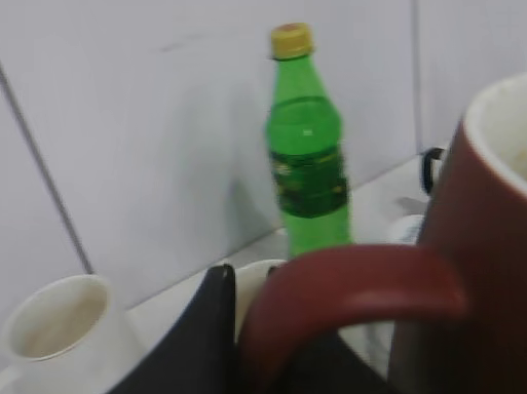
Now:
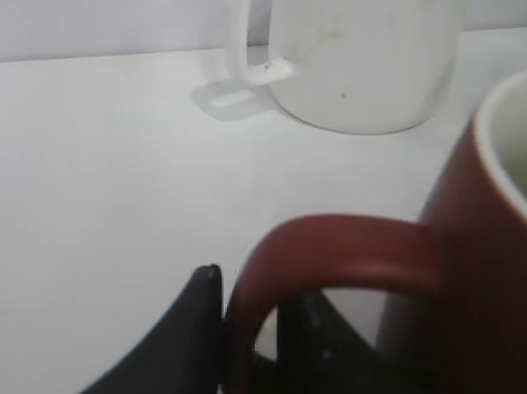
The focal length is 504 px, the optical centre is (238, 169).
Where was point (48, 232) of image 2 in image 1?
out of view
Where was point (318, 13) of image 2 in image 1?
[45, 392]
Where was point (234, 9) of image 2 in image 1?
out of view
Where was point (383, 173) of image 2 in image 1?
out of view
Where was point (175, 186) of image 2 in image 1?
out of view
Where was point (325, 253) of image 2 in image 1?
on the gripper
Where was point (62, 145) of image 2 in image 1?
out of view
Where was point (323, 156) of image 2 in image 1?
out of view
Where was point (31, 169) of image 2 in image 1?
out of view
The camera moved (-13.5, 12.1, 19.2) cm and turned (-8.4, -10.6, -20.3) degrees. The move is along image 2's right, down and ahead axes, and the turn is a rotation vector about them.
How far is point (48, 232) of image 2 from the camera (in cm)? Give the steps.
In image 1: out of view, so can't triangulate
Depth ≈ 17.8 cm
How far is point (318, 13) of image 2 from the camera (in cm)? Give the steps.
In image 1: (45, 392)
Lens distortion: small
Without the rotation = (45, 392) rotated by (8.4, 10.6, 20.3) degrees = (104, 243)
Disparity in y = 243 − 13 = 230 px
Pixels from centre = 243 − 169 = 74 px
Depth = (focal length × move down − pixels from centre × move ahead) / disparity = (504 × 12.1 − 74 × 19.2) / 230 = (6098.4 − 1420.8) / 230 = 4677.6 / 230 = 20.3 cm
